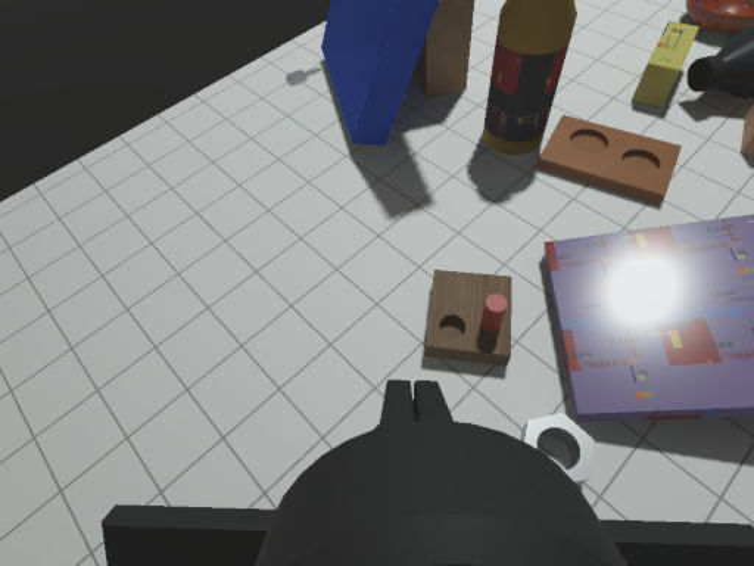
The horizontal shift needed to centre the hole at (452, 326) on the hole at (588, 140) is 9.3 inches.
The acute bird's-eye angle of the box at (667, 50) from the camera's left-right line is 58 deg.
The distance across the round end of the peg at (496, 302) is 0.5 inches.
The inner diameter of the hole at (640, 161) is 1.2 inches.
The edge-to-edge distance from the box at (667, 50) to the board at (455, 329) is 10.5 inches.
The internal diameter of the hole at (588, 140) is 1.3 inches.
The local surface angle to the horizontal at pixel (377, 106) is 90 deg.
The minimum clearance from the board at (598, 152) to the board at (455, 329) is 5.3 inches.
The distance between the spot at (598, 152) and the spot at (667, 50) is 5.0 inches.
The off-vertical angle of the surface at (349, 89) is 22 deg.
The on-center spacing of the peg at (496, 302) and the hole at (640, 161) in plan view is 8.6 inches.
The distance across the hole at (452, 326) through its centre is 0.7 inches.
